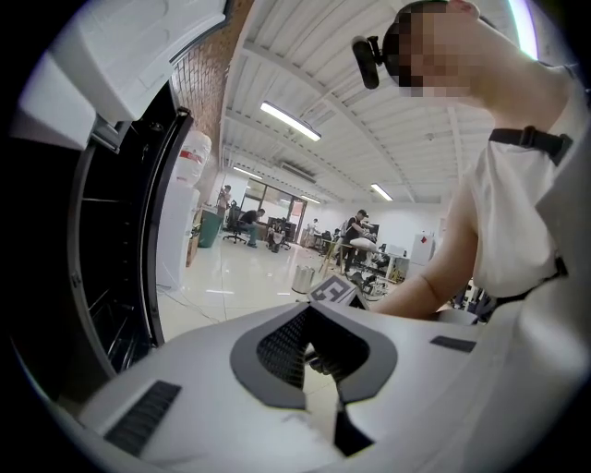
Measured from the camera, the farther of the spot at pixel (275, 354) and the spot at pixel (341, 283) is the spot at pixel (341, 283).
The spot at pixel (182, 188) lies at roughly 82 centimetres from the camera.
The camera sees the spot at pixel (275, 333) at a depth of 7 centimetres.
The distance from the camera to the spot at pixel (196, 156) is 86 centimetres.
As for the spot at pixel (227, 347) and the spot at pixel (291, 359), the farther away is the spot at pixel (291, 359).
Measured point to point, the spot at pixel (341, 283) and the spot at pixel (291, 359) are 14 centimetres apart.
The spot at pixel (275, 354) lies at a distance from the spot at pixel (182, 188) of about 128 centimetres.
